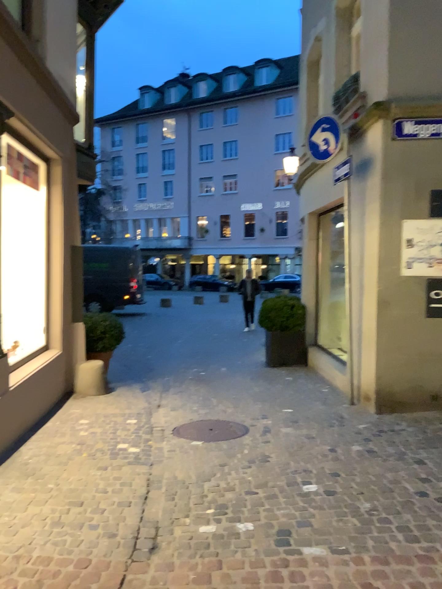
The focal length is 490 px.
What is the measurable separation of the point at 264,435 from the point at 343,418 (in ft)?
2.90

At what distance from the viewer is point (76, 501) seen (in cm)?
303

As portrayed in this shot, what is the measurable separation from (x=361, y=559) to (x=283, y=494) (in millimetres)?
779

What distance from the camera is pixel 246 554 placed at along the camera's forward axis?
243cm

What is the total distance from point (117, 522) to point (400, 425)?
282cm

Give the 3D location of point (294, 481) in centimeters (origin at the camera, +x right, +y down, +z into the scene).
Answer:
(51, 131, 329)

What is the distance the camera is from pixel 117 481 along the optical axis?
3.39m

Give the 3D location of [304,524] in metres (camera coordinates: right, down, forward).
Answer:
(0.47, 1.31, 2.70)

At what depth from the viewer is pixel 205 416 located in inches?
196

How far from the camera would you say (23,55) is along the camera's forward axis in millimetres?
3949

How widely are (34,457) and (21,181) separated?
8.30 ft

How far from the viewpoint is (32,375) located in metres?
4.53

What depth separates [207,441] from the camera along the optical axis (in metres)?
4.22

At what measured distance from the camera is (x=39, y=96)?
460cm

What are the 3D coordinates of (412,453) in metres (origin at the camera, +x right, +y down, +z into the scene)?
(1.49, 1.28, 3.77)

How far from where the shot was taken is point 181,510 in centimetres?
293
